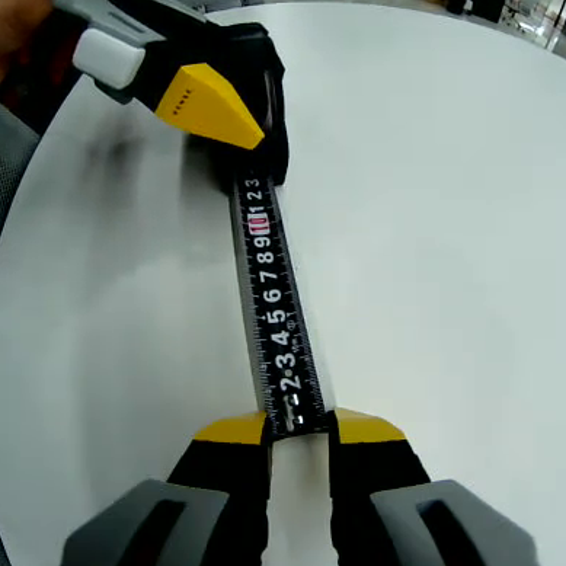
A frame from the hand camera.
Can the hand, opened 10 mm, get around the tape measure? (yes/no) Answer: No
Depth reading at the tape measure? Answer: 126 mm
